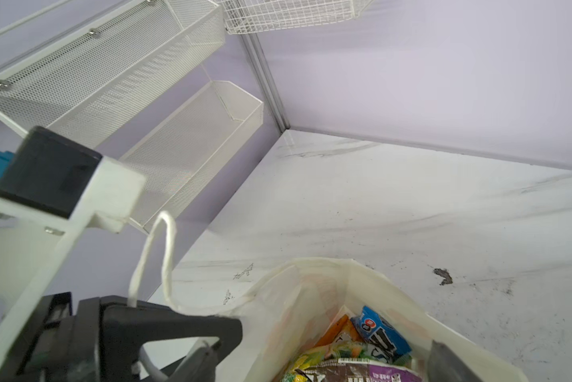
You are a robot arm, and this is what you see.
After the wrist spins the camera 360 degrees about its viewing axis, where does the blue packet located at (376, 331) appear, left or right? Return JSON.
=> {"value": "right"}
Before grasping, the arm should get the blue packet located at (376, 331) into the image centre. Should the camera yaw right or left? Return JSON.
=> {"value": "right"}
